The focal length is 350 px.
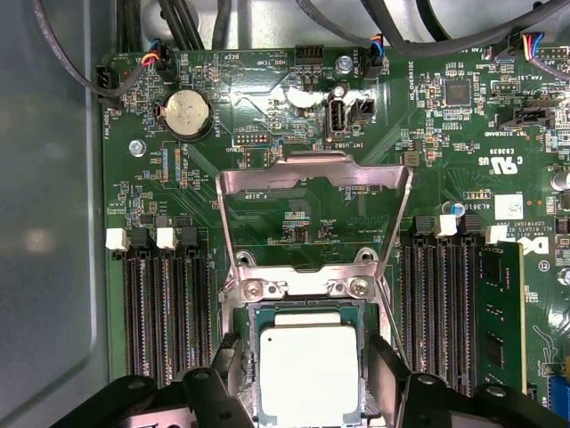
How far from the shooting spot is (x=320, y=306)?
0.511ft

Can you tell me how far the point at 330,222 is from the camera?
160mm

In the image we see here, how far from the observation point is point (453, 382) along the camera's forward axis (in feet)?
0.513

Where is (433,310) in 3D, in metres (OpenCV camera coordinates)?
(0.067, 0.040, 0.157)

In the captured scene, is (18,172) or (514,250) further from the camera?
(514,250)

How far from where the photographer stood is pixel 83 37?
0.481ft

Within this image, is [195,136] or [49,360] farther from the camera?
[195,136]

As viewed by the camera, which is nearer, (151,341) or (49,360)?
(49,360)

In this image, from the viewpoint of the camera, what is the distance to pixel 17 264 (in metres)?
0.109

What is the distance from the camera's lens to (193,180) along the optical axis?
159 mm

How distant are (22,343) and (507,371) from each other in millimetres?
173

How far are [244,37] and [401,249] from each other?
0.128 meters

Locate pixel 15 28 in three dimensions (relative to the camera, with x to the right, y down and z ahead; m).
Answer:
(-0.084, -0.061, 0.110)

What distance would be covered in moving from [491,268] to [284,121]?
4.26 inches

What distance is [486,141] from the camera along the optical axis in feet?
0.526

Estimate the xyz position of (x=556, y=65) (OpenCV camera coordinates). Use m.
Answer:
(0.126, -0.072, 0.161)

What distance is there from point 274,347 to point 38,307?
0.292 feet

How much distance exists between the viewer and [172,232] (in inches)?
5.54

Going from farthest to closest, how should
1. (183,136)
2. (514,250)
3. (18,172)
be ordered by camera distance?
(183,136), (514,250), (18,172)

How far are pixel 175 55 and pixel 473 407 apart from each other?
0.567ft

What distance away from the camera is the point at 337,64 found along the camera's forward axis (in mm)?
159

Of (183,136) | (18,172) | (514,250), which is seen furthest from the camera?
(183,136)

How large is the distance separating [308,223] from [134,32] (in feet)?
0.420
